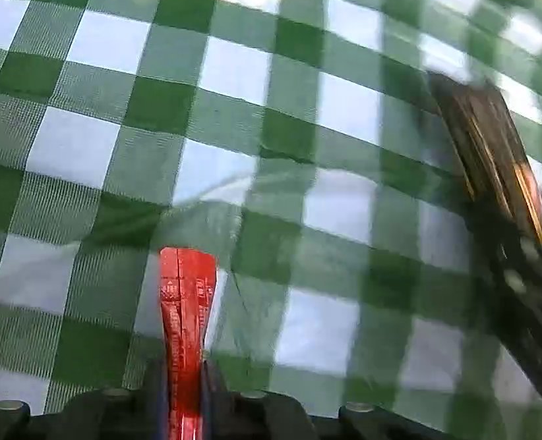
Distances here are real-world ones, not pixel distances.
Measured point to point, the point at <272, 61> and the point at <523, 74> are 17.8 centimeters apart.
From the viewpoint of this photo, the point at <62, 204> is 17.6 centimeters away.
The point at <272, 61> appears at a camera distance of 22.3 centimeters.
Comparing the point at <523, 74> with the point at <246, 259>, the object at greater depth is the point at <523, 74>.
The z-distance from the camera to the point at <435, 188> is 23.2 centimeters.
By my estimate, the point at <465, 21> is 26.7 centimeters from the camera.
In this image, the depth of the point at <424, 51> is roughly 25.9 centimeters.
